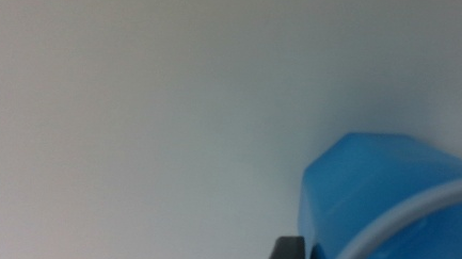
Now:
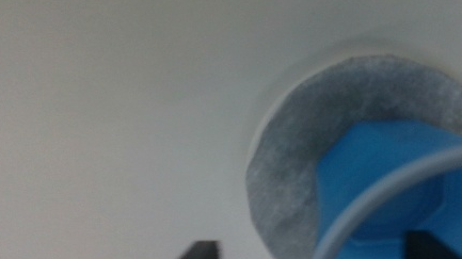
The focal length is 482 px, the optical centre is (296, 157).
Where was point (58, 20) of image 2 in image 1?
out of view
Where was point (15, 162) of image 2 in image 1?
out of view
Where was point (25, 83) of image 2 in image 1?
out of view
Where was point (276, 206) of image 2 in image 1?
out of view
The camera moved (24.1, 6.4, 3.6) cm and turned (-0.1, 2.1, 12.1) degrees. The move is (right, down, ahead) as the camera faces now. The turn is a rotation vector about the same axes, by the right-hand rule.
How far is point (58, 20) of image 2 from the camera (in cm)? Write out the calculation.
Same point in image 1: out of view, so can't triangulate
Estimated depth ≈ 14.4 cm
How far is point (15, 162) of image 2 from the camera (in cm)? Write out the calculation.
Same point in image 1: out of view, so can't triangulate
Estimated depth ≈ 15.6 cm
